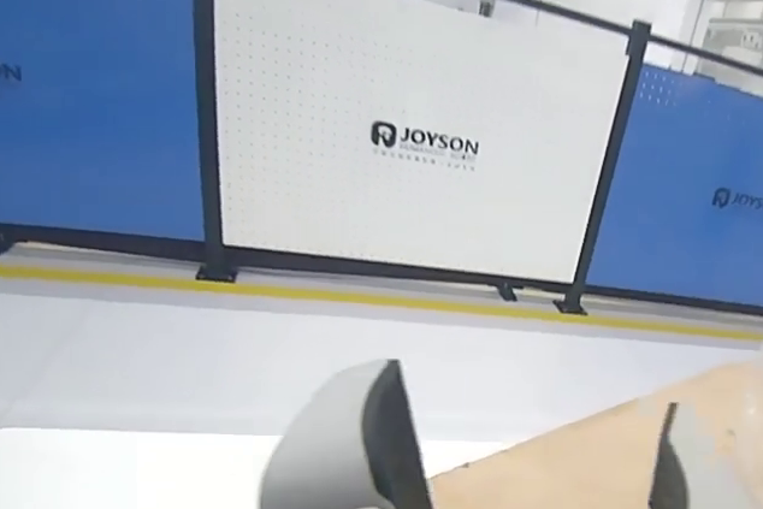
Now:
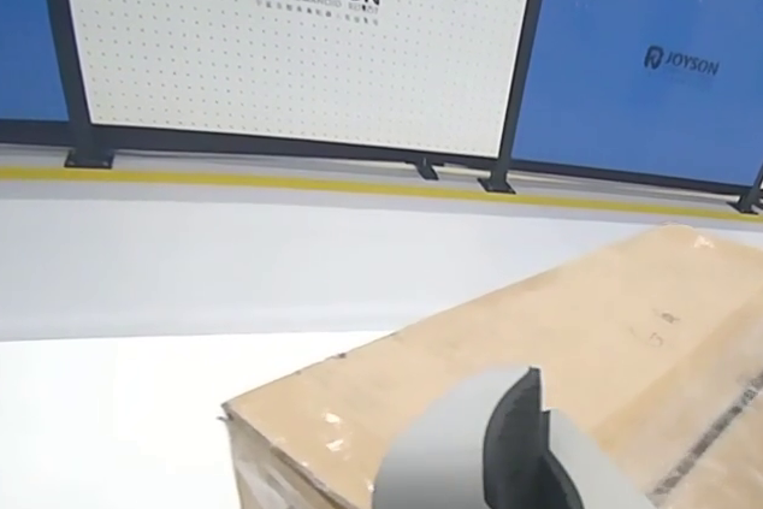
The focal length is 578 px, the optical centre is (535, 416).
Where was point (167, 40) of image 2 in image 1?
[295, 179]
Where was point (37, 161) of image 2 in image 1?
[173, 273]
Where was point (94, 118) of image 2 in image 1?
[226, 240]
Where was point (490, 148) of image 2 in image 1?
[566, 275]
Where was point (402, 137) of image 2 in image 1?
[489, 264]
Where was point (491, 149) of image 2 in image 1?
[567, 276]
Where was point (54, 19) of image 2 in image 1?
[204, 159]
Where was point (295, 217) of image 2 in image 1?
[386, 329]
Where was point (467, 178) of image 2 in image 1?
[543, 300]
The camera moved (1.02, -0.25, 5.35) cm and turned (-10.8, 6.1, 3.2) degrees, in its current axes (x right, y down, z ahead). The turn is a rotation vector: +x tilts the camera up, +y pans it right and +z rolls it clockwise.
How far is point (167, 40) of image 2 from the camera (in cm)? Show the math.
Match in image 1: (295, 179)
Lens distortion: too large to triangulate
Depth: about 177.8 cm
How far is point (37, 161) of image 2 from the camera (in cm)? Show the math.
Match in image 1: (173, 273)
Lens distortion: too large to triangulate
Depth: about 181.7 cm
